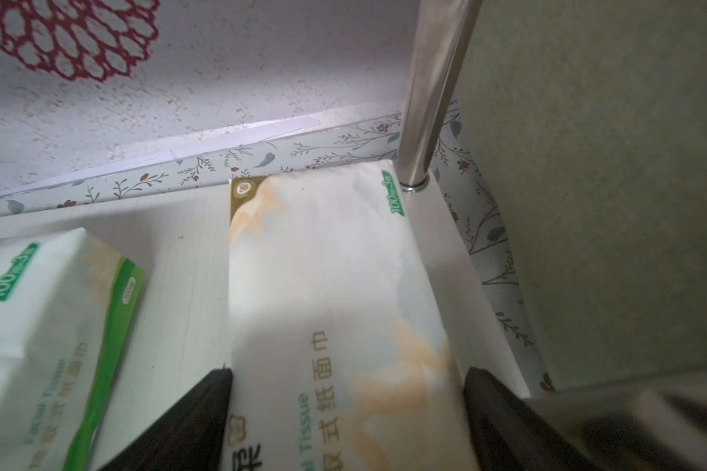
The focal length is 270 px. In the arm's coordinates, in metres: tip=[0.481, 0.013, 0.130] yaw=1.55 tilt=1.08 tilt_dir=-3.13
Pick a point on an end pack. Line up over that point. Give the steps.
End pack: at (333, 310)
Where the gripper would land: (349, 387)
Offset right in the image ≈ -0.005 m
Offset up in the image ≈ 0.022 m
Image right, in the arm's axes = (cos(yaw), sin(yaw)) = (cos(1.55), sin(1.55)) = (0.021, 1.000)
Image up, in the arm's axes = (-sin(yaw), cos(yaw)) = (-1.000, 0.021)
Move = offset right × image right + offset up × image up = -0.005 × (0.021, 1.000) + 0.022 × (-1.000, 0.021) = (-0.022, -0.005) m
Goal = tip + move = (0.481, 0.013) + (-0.022, -0.005) = (0.459, 0.008) m
Distance to move = √((-0.022)² + (-0.005)²) = 0.023 m
Lined up before moving (within 0.02 m)? 0.023 ≥ 0.02, so no
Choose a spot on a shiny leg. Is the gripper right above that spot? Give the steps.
Shiny leg: at (428, 83)
Where the gripper would land: (349, 387)
Offset right in the image ≈ 0.044 m
Offset up in the image ≈ 0.136 m
Image right, in the arm's axes = (cos(yaw), sin(yaw)) = (cos(1.55), sin(1.55)) = (0.021, 1.000)
Image up, in the arm's axes = (-sin(yaw), cos(yaw)) = (-1.000, 0.021)
Move = offset right × image right + offset up × image up = 0.044 × (0.021, 1.000) + 0.136 × (-1.000, 0.021) = (-0.135, 0.047) m
Goal = tip + move = (0.481, 0.013) + (-0.135, 0.047) = (0.346, 0.060) m
Distance to move = √((-0.135)² + 0.047²) = 0.143 m
Lined up (within 0.02 m)? 0.143 ≥ 0.02, so no
